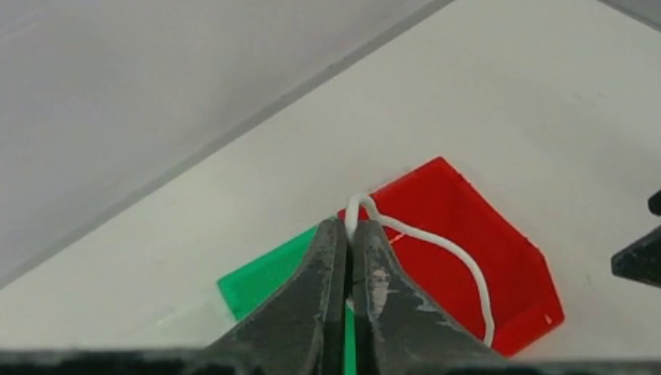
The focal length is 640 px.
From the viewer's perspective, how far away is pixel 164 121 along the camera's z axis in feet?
2.305

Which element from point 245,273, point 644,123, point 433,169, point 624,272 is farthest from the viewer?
point 644,123

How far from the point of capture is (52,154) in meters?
0.632

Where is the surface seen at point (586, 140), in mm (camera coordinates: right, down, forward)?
(289, -53, 704)

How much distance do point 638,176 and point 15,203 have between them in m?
0.639

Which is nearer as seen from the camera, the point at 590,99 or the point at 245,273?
the point at 245,273

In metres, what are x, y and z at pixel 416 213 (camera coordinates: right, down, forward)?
(0.086, 0.025, 0.627)

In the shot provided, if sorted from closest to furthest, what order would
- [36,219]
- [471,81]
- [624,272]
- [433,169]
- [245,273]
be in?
1. [624,272]
2. [245,273]
3. [433,169]
4. [36,219]
5. [471,81]

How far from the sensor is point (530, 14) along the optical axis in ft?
2.780

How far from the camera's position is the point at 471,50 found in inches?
31.95

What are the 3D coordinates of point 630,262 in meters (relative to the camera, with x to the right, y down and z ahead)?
(0.165, 0.041, 0.344)

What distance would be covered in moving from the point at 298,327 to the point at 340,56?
0.766 m

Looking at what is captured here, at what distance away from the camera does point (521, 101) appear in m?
0.750

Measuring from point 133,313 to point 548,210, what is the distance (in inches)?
16.83

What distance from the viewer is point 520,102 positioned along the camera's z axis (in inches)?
29.52

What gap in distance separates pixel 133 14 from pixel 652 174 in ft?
1.823

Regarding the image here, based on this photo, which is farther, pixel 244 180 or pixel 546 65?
pixel 546 65

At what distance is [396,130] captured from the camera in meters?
0.741

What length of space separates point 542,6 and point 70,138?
2.045 feet

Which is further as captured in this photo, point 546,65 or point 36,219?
point 546,65

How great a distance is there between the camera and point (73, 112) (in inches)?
24.44

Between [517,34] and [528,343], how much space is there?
44.1cm

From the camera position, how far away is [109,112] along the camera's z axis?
2.127ft
